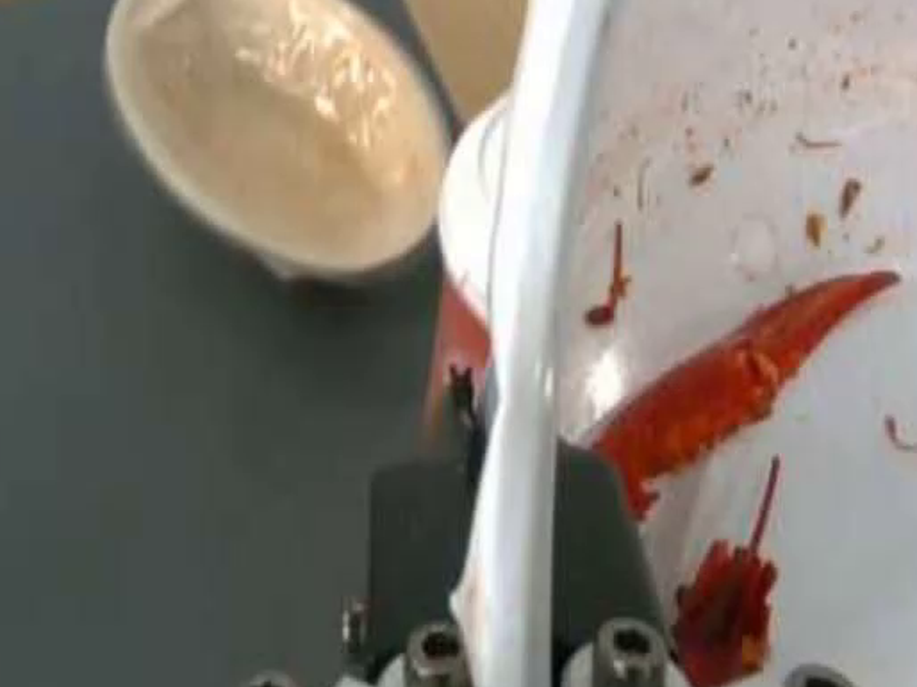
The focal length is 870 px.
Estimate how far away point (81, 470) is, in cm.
43.8
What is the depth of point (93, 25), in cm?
57.8
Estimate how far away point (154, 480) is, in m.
0.442
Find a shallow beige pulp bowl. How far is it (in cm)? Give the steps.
Position in the image: (277, 111)
Endpoints: (199, 216), (355, 8)
Apparent size = √((355 - 199)² + (216 - 8)²) = 260 px
True size ≈ 15.1 cm
Depth = focal length · true size / apparent size = 870 · 15.1 / 260 = 50.5 cm
